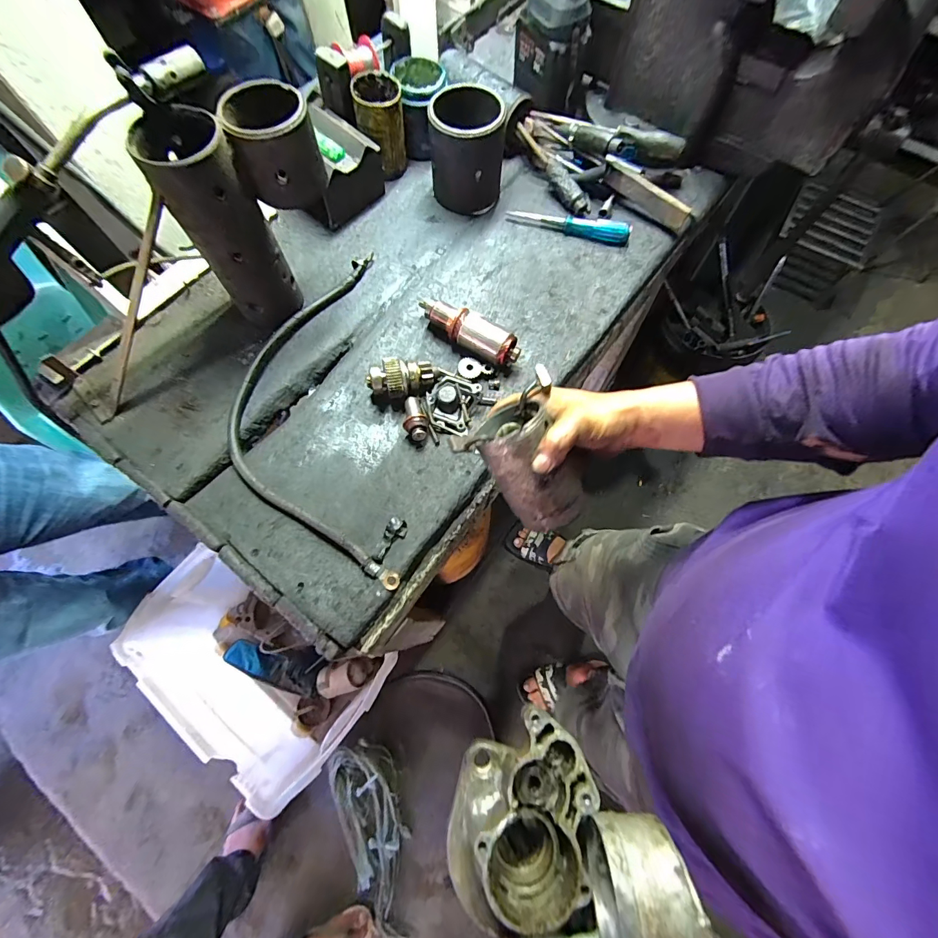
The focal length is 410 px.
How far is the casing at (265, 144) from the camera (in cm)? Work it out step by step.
Opposite edges: (250, 81), (299, 209)
Actual size parallel to the image plane ~ 15.1 cm
Size in the image = sqrt((299 - 250)**2 + (209 - 81)**2) = 137 px
Depth = focal length * actual size / size in the image = 410 * 15.1 / 137 = 45.2 cm
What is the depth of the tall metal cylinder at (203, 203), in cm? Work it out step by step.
Opposite edges: (154, 107), (288, 318)
Actual size parallel to the image plane ~ 30.4 cm
Size in the image = sqrt((288 - 154)**2 + (318 - 107)**2) = 250 px
Depth = focal length * actual size / size in the image = 410 * 30.4 / 250 = 49.9 cm
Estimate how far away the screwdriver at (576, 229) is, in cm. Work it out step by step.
Opposite edges: (505, 215), (629, 236)
Actual size parallel to the image plane ~ 20.3 cm
Size in the image = sqrt((629 - 505)**2 + (236 - 215)**2) = 126 px
Depth = focal length * actual size / size in the image = 410 * 20.3 / 126 = 66.1 cm
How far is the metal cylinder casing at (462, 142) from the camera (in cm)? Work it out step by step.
Opposite edges: (466, 83), (466, 216)
Actual size parallel to the image plane ~ 20.9 cm
Size in the image = 216 - 83 = 133 px
Depth = focal length * actual size / size in the image = 410 * 20.9 / 133 = 64.4 cm
